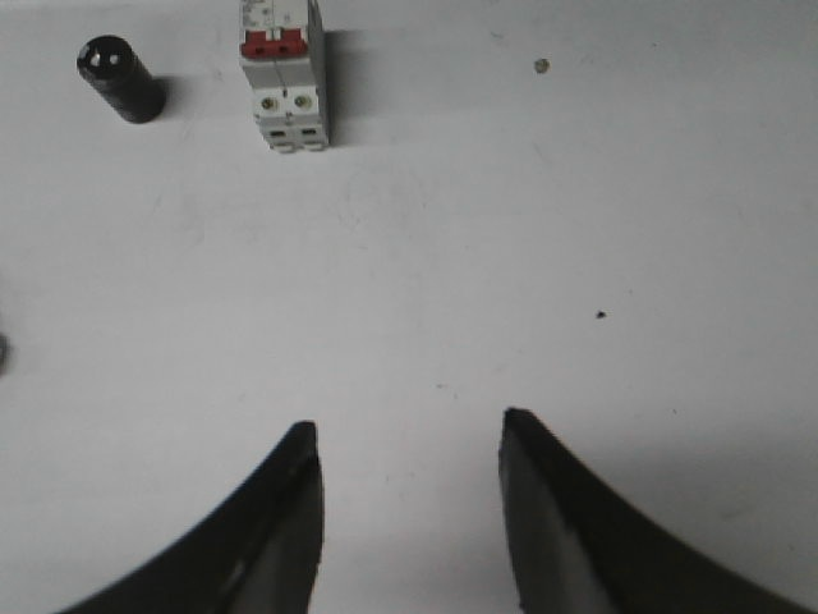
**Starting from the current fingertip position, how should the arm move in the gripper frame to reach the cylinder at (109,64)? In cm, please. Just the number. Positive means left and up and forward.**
[+16.2, +6.6, +25.9]

